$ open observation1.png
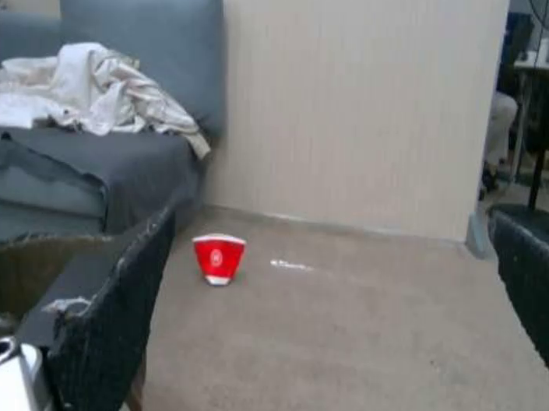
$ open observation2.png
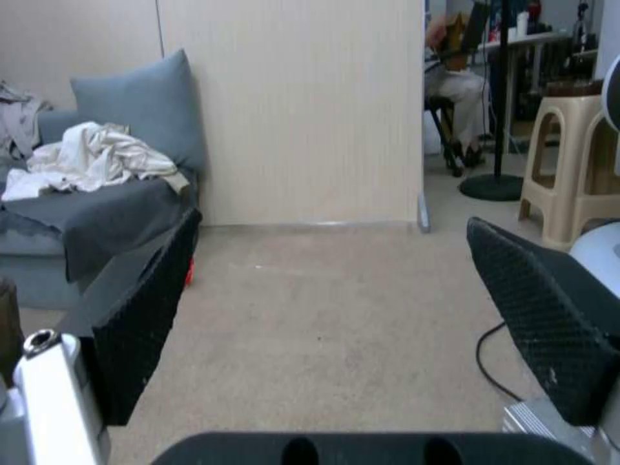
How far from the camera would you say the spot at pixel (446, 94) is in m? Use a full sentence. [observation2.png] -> From where the picture was taken, the spot at pixel (446, 94) is about 1.926 m away.
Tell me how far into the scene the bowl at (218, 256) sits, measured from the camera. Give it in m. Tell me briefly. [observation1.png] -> The bowl at (218, 256) sits 1.092 m from the camera.
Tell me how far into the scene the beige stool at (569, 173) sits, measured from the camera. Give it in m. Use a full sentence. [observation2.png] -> The distance between the lens and the beige stool at (569, 173) is 1.073 m.
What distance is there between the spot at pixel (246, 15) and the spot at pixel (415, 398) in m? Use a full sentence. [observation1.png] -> From the spot at pixel (246, 15) to the spot at pixel (415, 398) it is 1.222 m.
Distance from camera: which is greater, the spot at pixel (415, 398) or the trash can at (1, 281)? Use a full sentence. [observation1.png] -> Of the pair the spot at pixel (415, 398) and the trash can at (1, 281), the one farther out is the spot at pixel (415, 398).
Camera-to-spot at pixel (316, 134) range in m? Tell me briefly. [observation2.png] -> The spot at pixel (316, 134) sits 1.483 m from the camera.
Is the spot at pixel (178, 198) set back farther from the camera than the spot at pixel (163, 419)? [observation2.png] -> yes
